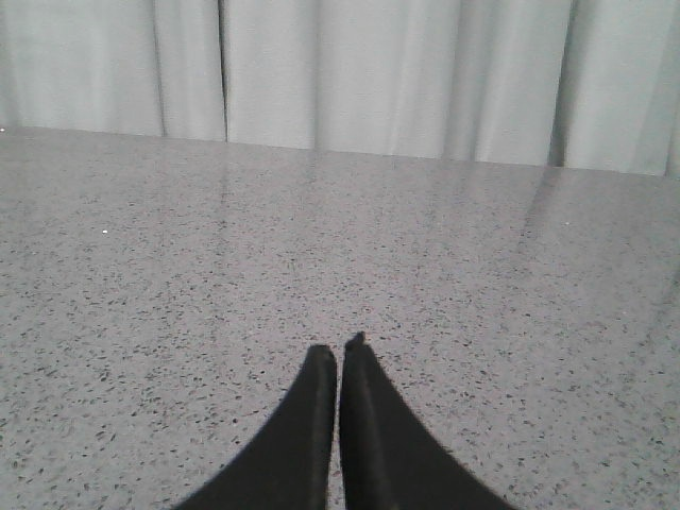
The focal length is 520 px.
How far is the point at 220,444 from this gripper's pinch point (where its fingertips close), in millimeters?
114

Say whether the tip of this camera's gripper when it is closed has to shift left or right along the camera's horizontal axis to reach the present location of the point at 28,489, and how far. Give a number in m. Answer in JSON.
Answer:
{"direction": "left", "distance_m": 0.108}

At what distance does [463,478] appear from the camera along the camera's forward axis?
0.223 feet

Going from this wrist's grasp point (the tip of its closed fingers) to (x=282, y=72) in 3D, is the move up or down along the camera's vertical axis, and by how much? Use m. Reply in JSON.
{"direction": "up", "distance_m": 0.212}

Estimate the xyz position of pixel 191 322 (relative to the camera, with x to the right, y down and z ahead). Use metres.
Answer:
(-0.080, 0.047, 0.281)

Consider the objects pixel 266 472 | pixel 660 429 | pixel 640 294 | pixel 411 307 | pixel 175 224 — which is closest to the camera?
pixel 266 472

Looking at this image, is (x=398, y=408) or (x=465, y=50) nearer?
(x=398, y=408)

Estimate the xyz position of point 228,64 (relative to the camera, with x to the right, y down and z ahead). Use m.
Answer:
(-0.123, -0.187, 0.579)

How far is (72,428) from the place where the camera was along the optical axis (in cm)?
20.9

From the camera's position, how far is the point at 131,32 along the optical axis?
0.562 m

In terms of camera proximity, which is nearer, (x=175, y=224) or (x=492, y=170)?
(x=175, y=224)

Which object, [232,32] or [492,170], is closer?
[232,32]

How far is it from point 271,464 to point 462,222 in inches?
15.75

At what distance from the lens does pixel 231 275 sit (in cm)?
33.2

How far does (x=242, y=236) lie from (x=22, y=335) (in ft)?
0.525

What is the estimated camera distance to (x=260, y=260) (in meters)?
0.353

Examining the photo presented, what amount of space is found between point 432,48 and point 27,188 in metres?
0.418

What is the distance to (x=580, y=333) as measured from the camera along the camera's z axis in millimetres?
306

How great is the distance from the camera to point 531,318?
316mm

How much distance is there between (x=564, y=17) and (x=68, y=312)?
568mm

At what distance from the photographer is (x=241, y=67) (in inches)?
22.81

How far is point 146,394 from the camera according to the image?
0.753ft

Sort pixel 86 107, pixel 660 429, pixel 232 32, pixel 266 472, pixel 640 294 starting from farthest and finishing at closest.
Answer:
pixel 86 107 → pixel 232 32 → pixel 640 294 → pixel 660 429 → pixel 266 472

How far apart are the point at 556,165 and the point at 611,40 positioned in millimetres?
150

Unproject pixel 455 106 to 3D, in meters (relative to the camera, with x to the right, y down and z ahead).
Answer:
(0.136, -0.151, 0.625)

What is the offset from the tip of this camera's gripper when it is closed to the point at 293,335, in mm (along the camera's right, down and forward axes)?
(-25, 21, 162)

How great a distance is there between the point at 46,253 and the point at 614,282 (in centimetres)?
38.4
